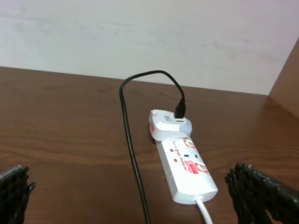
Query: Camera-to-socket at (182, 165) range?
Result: About 11.9 inches.
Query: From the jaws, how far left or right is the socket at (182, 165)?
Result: 3.3 inches to the right.
